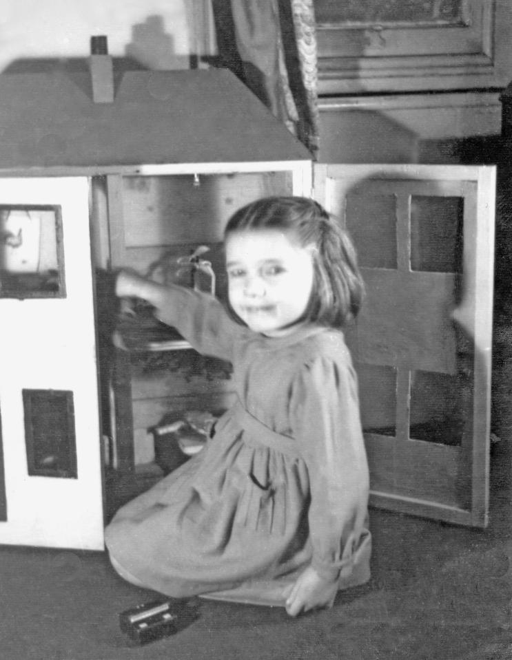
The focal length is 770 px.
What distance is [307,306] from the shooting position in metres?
1.27

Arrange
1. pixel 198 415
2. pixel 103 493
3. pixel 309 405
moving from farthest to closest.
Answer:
pixel 198 415 → pixel 103 493 → pixel 309 405

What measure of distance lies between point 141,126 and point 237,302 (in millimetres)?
502

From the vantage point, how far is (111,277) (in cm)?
165

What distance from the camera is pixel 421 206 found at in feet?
5.65

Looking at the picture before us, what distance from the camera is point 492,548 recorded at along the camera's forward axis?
158 cm

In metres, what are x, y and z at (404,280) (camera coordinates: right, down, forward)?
(0.32, -0.11, 1.67)

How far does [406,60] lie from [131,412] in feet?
3.40

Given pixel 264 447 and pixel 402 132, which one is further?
pixel 402 132

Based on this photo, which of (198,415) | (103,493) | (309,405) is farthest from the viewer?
(198,415)

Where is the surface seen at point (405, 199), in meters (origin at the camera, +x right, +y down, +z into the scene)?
(0.31, -0.27, 1.62)

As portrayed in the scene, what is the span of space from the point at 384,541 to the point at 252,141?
0.87 meters

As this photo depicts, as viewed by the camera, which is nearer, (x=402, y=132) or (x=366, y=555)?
(x=366, y=555)

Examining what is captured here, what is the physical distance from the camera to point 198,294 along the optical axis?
1491 millimetres

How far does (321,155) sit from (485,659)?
114 centimetres

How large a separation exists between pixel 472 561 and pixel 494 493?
0.30 meters

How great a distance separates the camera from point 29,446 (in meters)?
1.52

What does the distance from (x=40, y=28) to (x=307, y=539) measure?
1.22m

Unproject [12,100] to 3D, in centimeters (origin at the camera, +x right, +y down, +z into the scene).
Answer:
(-50, -47, 158)

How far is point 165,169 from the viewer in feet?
4.99

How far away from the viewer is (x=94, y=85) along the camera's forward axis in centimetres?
158

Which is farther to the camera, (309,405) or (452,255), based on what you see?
(452,255)

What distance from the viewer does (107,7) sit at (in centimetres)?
171
